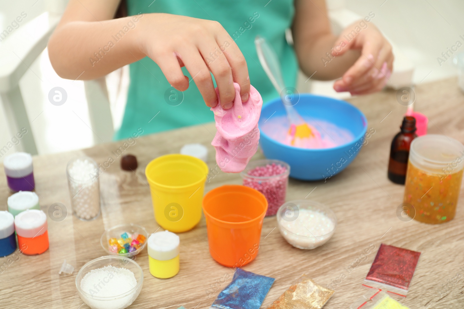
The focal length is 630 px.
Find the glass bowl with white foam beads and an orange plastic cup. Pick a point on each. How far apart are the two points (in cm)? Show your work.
Glass bowl with white foam beads: pixel (306, 223), depth ~ 80.7 cm
Orange plastic cup: pixel (234, 223), depth ~ 73.0 cm
Gap in the image plane ~ 9.3 cm
Depth gap = 80.7 - 73.0 = 7.7 cm
Straight-line distance = sqrt(gap in the image plane**2 + depth gap**2) = sqrt(9.3**2 + 7.7**2) = 12.1 cm
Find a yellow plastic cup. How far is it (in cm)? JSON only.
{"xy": [177, 190], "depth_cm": 77.2}
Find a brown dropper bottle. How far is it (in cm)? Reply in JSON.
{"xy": [401, 150], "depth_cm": 88.8}
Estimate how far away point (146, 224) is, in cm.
81.4
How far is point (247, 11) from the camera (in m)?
1.04
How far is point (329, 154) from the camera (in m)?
0.85
